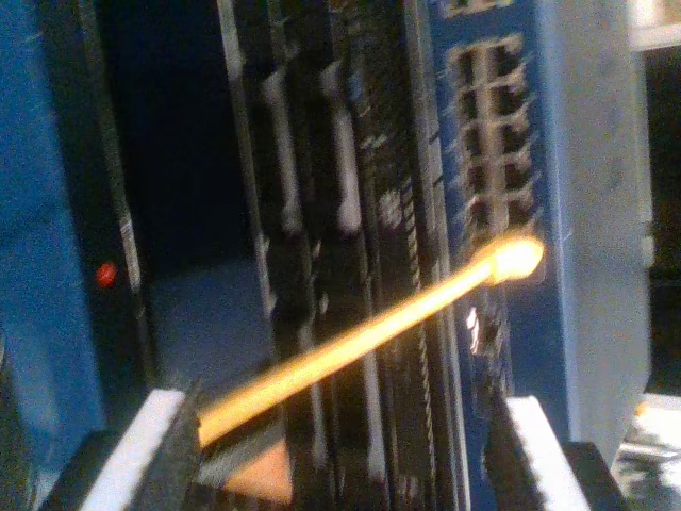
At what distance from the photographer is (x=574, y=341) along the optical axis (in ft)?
0.820

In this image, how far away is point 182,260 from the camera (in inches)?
13.65

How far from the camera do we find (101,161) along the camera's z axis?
330 mm

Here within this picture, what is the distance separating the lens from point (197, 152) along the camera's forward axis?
338 mm

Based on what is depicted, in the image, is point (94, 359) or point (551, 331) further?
point (94, 359)

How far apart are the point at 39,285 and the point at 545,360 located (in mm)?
224

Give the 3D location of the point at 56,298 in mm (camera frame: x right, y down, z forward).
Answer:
(-136, 21, 305)

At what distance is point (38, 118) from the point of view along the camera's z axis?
0.303m

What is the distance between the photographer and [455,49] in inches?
9.42

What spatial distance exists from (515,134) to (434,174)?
0.032 metres

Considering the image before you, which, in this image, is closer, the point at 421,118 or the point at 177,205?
the point at 421,118

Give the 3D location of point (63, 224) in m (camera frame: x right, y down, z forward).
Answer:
(-0.135, -0.014, 0.310)

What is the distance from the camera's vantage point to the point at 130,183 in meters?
0.346

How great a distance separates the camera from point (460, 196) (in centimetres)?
24.7

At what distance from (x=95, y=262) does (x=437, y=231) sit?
0.176 meters

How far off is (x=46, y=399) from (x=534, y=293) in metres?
0.225

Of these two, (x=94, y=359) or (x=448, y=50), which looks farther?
(x=94, y=359)

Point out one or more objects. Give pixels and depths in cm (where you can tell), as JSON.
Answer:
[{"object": "yellow-orange cable", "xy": [351, 342]}, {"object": "blue switch", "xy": [581, 212], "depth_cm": 26.2}]
